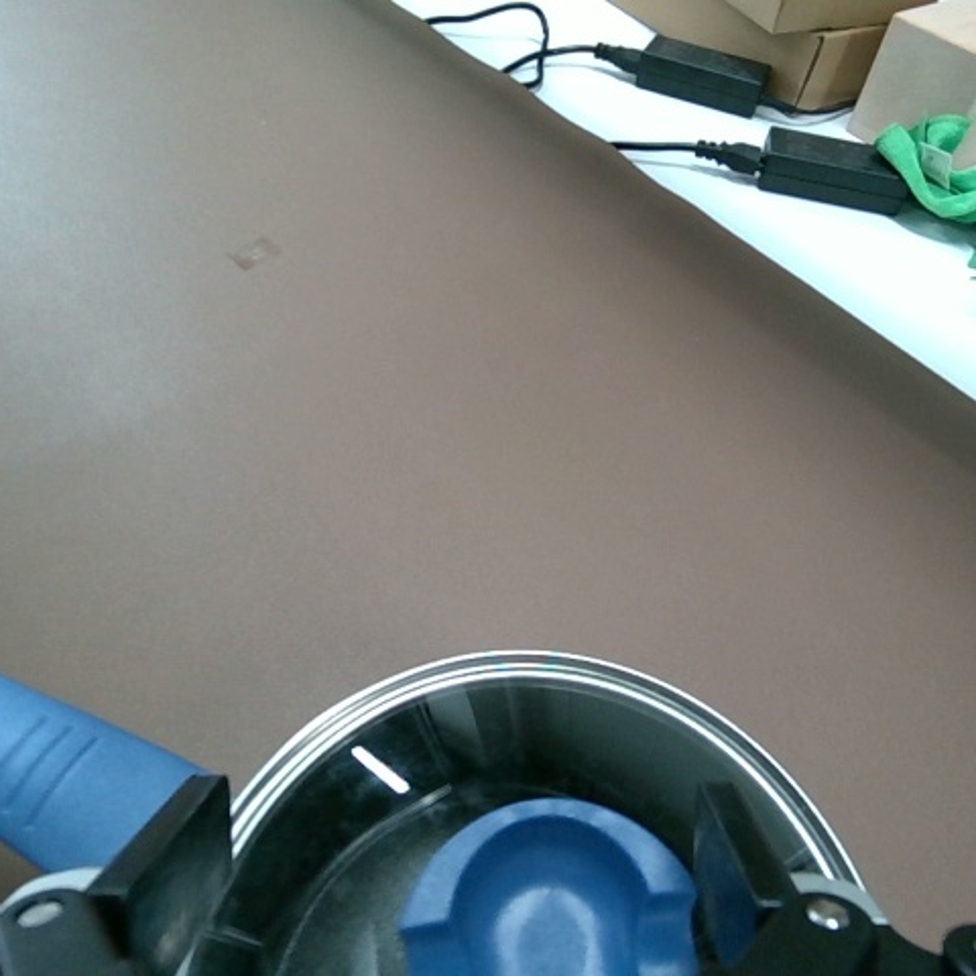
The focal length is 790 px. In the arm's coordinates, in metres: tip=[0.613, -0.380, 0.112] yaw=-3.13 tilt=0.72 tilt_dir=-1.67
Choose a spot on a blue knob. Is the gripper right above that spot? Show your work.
Blue knob: pixel (541, 905)
Spot straight below the gripper: (457, 899)
Gap right in the image ≈ 0.015 m
Gap up in the image ≈ -0.021 m
Image right, in the arm's axes = (cos(yaw), sin(yaw)) = (cos(-3.13), sin(-3.13)) = (-1.000, -0.012)
Image up, in the arm's axes = (-sin(yaw), cos(yaw)) = (0.012, -1.000)
Move = gap right × image right + gap up × image up = 0.015 × (-1.000, -0.012) + (-0.021) × (0.012, -1.000) = (-0.015, 0.021) m
New position = tip + move = (0.613, -0.380) + (-0.015, 0.021) = (0.598, -0.359) m
Distance to move = √((-0.015)² + 0.021²) = 0.026 m
Lined up (within 0.02 m)? 0.026 ≥ 0.02, so no
